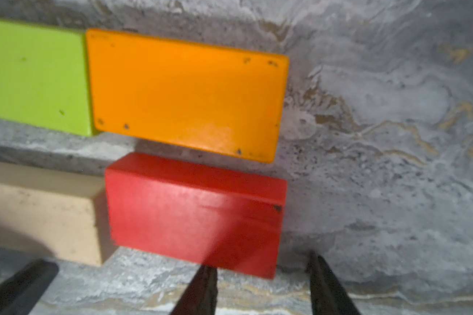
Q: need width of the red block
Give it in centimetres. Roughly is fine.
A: roughly 3cm
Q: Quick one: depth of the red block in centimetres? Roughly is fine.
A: roughly 8cm
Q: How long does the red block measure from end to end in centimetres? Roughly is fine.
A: roughly 6cm
